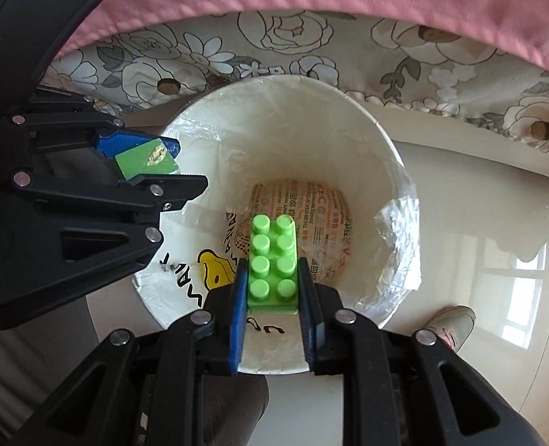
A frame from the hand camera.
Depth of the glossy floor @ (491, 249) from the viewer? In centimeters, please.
40.2

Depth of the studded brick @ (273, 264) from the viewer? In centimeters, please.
11.4

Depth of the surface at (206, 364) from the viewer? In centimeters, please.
6.7

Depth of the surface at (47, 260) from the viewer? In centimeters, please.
5.3

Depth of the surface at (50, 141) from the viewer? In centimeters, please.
9.2

